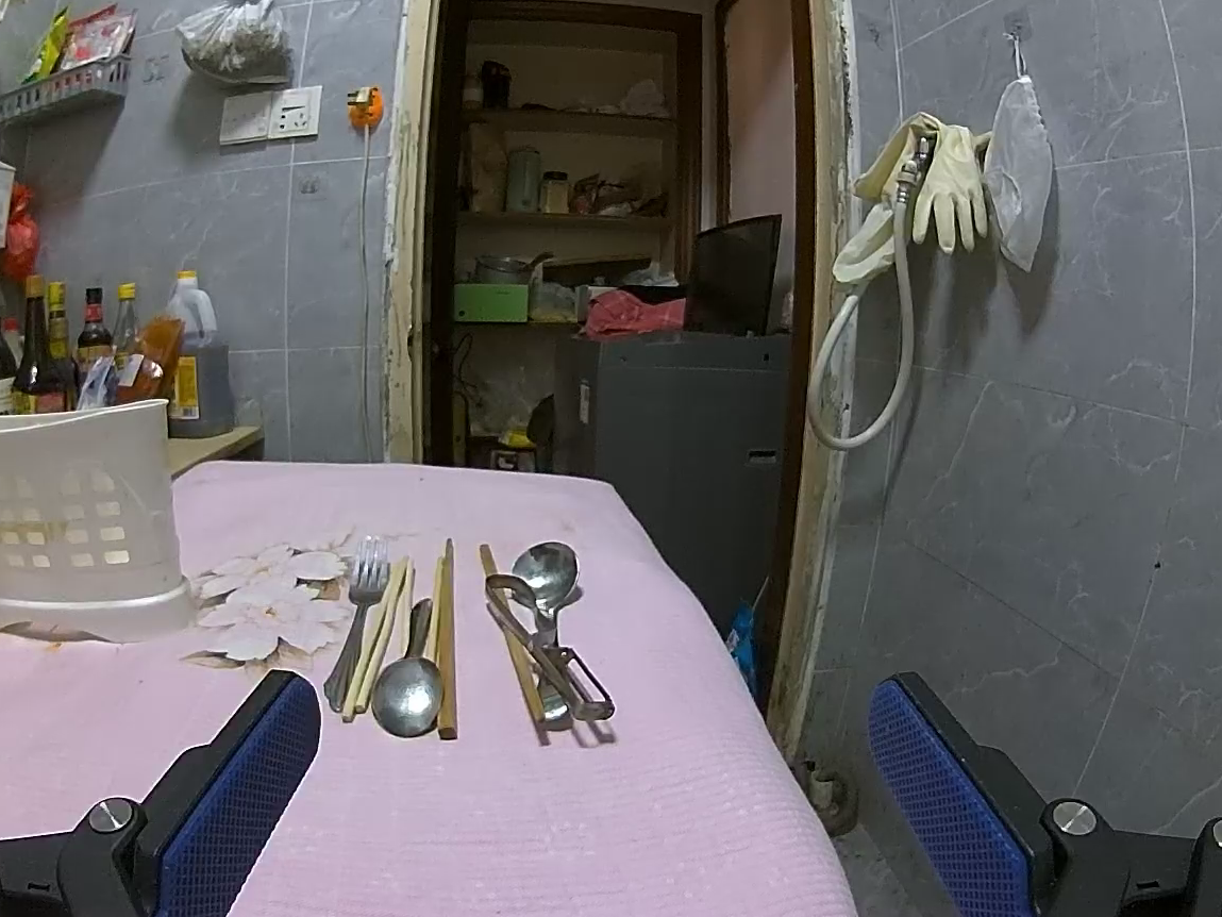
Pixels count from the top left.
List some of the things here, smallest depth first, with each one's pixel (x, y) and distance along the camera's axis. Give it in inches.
1. metal spoon: [406, 698], 10.5 in
2. wooden chopstick: [356, 698], 10.9 in
3. metal spoon: [550, 569], 14.9 in
4. metal fork: [367, 583], 16.0 in
5. clear plastic bag: [1018, 163], 23.9 in
6. white rubber glove: [952, 195], 28.5 in
7. clear plastic bag: [100, 382], 28.7 in
8. metal faucet: [913, 169], 31.6 in
9. white rubber glove: [870, 253], 35.0 in
10. black monitor: [732, 277], 62.4 in

